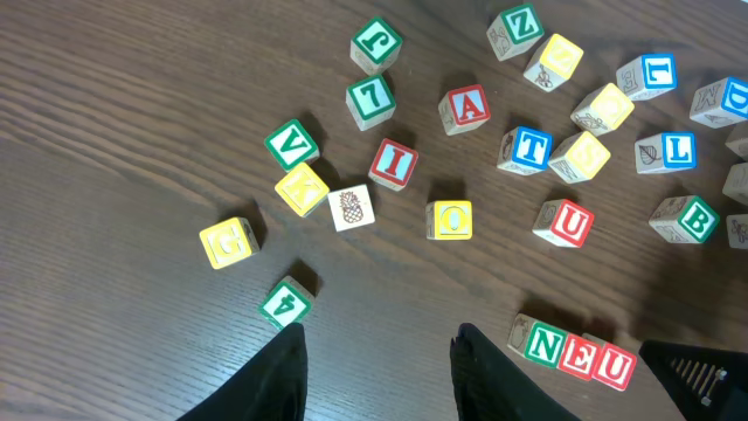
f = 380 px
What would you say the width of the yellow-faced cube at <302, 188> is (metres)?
0.031 m
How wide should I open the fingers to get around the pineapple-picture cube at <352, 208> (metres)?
0.030 m
